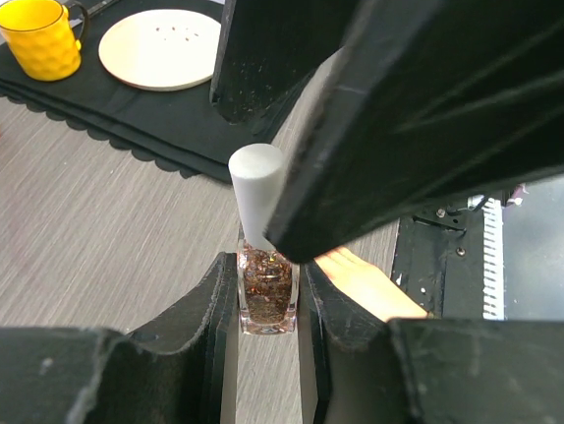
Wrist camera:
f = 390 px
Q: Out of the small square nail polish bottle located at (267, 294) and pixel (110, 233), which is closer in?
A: small square nail polish bottle located at (267, 294)
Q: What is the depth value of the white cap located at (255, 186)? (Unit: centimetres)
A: 10.2
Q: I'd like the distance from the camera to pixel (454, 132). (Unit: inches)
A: 2.7
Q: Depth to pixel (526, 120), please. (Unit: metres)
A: 0.071
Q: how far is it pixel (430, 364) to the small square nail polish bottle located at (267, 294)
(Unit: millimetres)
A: 90
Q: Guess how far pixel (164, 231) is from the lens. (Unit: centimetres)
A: 45.2
